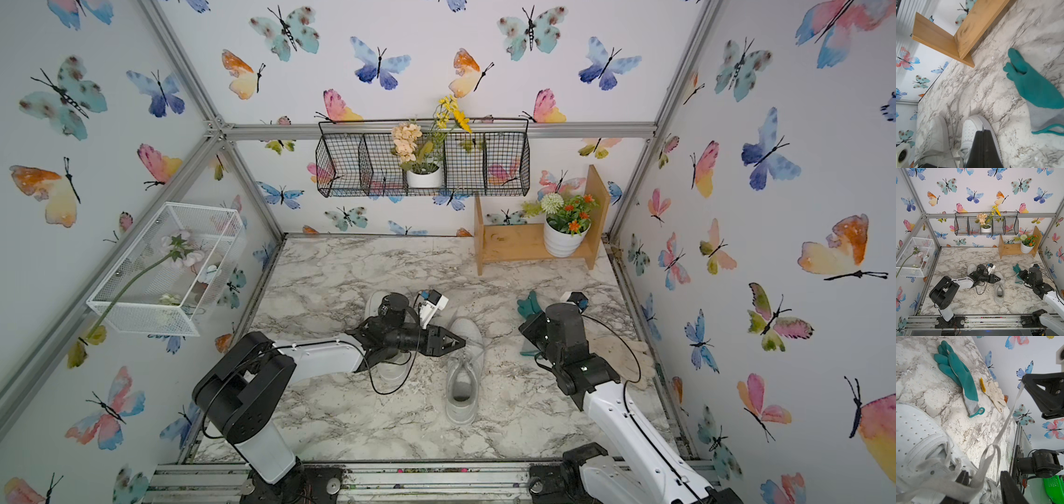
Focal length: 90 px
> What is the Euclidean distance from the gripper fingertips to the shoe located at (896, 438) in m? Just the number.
0.100
